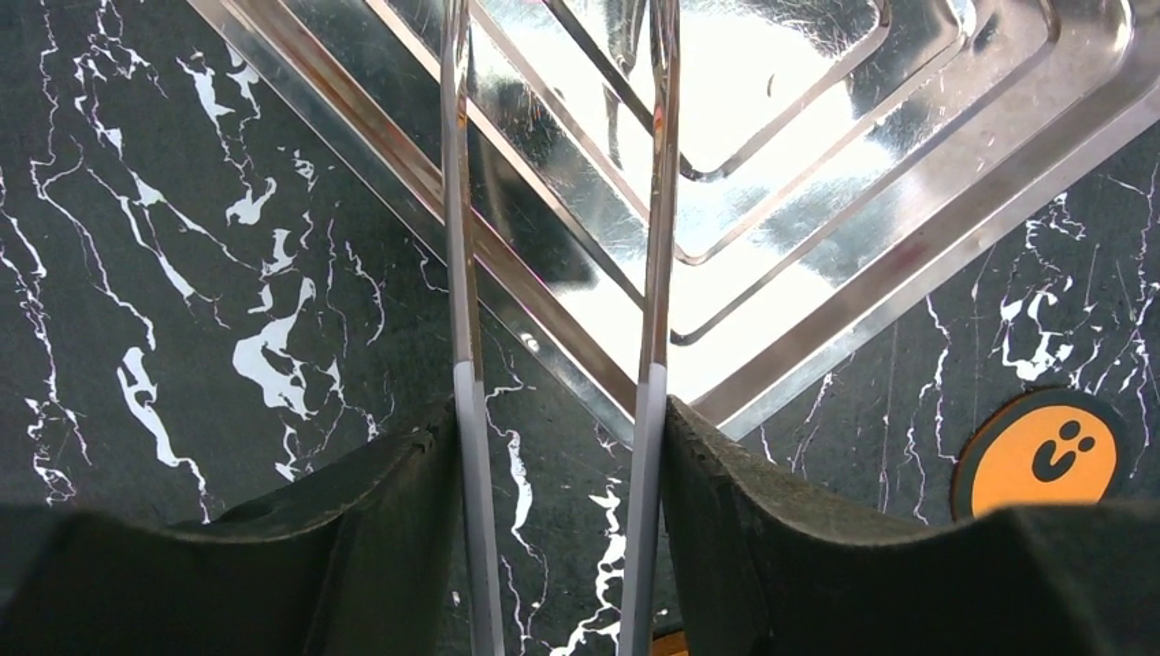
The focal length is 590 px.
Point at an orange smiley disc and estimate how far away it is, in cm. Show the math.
Location: (1041, 457)
Endpoints: (959, 459), (1122, 439)
Size in pixels = sqrt((1122 - 959)**2 + (459 - 439)**2) = 164 px
True size ~ 7.6 cm
Depth = focal length * true size / size in pixels = 590 * 7.6 / 164 = 27.3 cm
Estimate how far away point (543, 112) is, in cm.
20.6
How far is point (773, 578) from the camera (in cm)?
6.0
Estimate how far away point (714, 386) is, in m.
0.242
